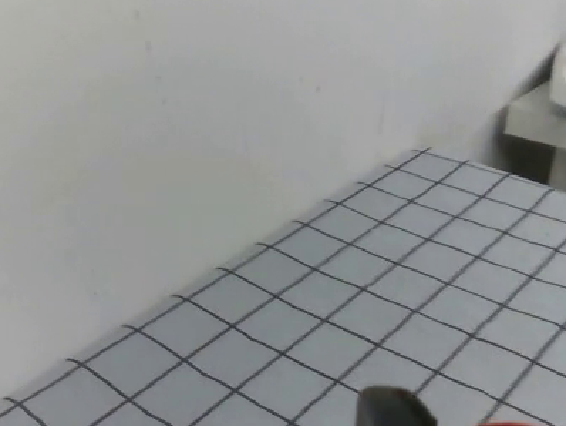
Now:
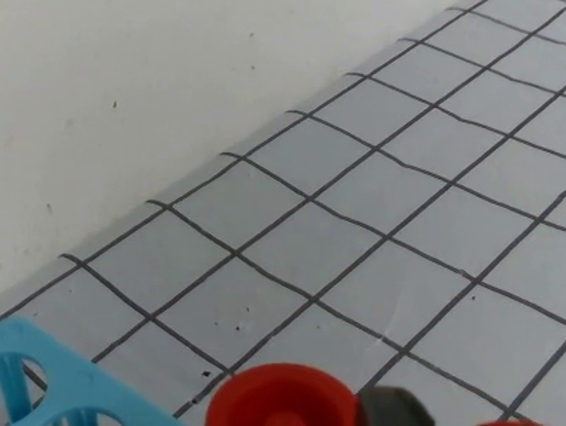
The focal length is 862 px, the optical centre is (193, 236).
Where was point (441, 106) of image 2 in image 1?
[238, 326]
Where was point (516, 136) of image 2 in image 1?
[288, 354]
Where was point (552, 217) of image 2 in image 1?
[301, 421]
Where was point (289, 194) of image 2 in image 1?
[114, 395]
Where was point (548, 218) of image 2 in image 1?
[298, 422]
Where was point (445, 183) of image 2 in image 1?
[230, 390]
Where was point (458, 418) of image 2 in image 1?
out of view
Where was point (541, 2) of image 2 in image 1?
[328, 241]
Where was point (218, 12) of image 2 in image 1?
[62, 264]
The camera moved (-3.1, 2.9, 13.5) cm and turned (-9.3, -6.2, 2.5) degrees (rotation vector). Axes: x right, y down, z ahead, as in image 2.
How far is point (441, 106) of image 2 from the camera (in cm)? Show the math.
Match in image 1: (238, 326)
Lens distortion: small
With the camera's turn undone = (238, 326) rotated by (9.3, 6.2, -2.5) degrees = (333, 182)
Shift in x = 333 - 441 = -108 px
Pixels from centre = 333 - 193 = 140 px
Depth = (focal length · move right - pixels from centre · move ahead) / shift = (862 · (-3.1) - 140 · 13.5) / (-108) = (-2672.2 - 1890) / (-108) = -4562.2 / (-108) = 42.2 cm
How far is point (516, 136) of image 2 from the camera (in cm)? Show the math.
Match in image 1: (288, 354)
Lens distortion: small
With the camera's turn undone = (288, 354) rotated by (9.3, 6.2, -2.5) degrees = (385, 208)
Shift in x = 385 - 516 = -131 px
Pixels from centre = 385 - 193 = 192 px
Depth = (focal length · move right - pixels from centre · move ahead) / shift = (862 · (-3.1) - 192 · 13.5) / (-131) = (-2672.2 - 2592) / (-131) = -5264.2 / (-131) = 40.2 cm
